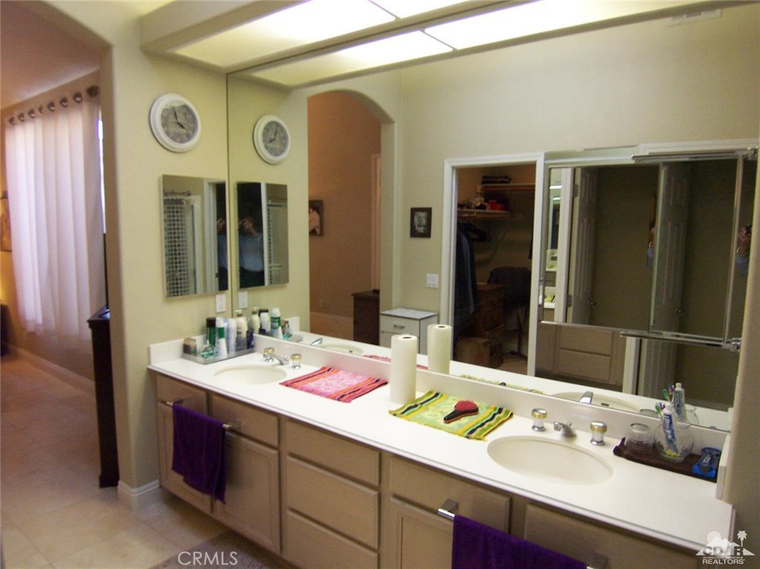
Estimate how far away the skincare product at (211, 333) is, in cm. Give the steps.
Endpoints: (211, 317), (211, 345)
Physical span ≈ 16.7 cm
Apparent span = 345 − 317 = 28 px
Focal length ≈ 500 px
Depth = focal length × physical span ÷ apparent span = 500 × 16.7 ÷ 28 = 298.2 cm
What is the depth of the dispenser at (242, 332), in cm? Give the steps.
Endpoints: (241, 309), (242, 350)
Physical span ≈ 24.3 cm
Apparent span = √((242 − 241)² + (350 − 309)²) = 41 px
Depth = focal length × physical span ÷ apparent span = 500 × 24.3 ÷ 41 = 296.3 cm
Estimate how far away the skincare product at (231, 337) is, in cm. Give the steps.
Endpoints: (231, 317), (231, 356)
Physical span ≈ 22.7 cm
Apparent span = 356 − 317 = 39 px
Depth = focal length × physical span ÷ apparent span = 500 × 22.7 ÷ 39 = 291.0 cm
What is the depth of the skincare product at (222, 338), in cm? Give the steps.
Endpoints: (221, 317), (222, 358)
Physical span ≈ 23.9 cm
Apparent span = √((222 − 221)² + (358 − 317)²) = 41 px
Depth = focal length × physical span ÷ apparent span = 500 × 23.9 ÷ 41 = 291.5 cm
